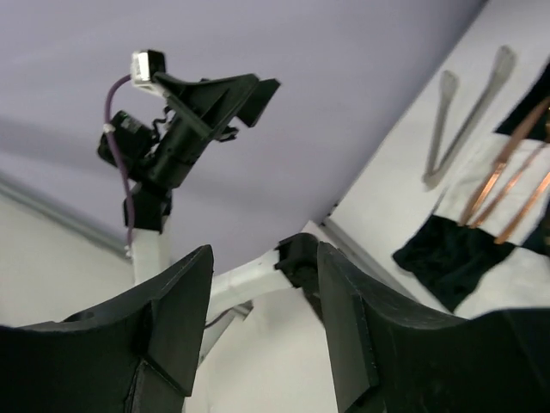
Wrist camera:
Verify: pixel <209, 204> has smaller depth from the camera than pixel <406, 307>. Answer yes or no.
no

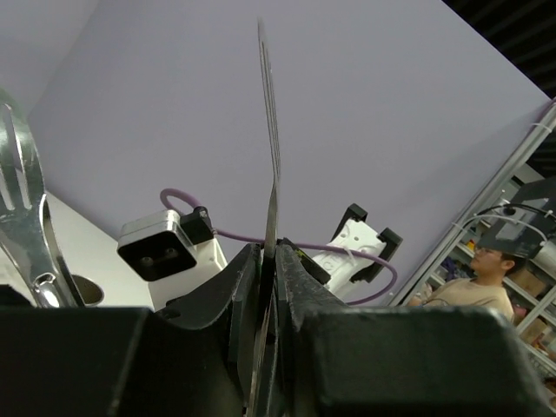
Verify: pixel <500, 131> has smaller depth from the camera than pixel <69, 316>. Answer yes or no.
no

